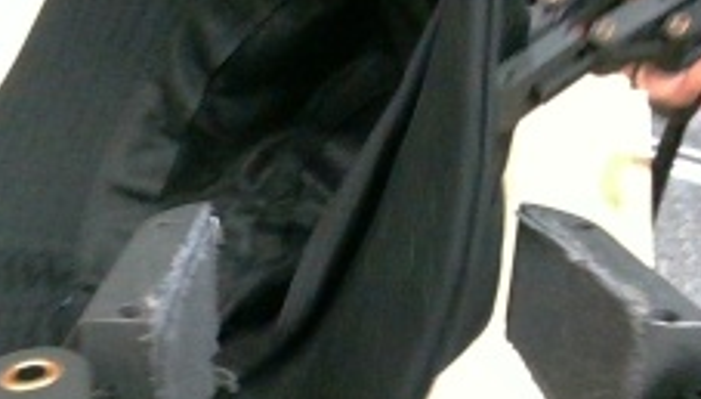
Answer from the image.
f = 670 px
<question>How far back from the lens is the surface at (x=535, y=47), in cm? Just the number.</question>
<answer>23.8</answer>
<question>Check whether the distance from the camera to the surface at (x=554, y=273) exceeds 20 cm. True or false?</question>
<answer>false</answer>
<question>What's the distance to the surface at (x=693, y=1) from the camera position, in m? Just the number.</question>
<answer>0.228</answer>
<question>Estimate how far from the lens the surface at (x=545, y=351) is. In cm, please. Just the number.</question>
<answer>9.4</answer>
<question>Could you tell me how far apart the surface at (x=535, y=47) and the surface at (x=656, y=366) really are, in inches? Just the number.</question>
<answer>7.1</answer>
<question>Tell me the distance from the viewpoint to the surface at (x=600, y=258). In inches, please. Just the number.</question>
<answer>3.4</answer>
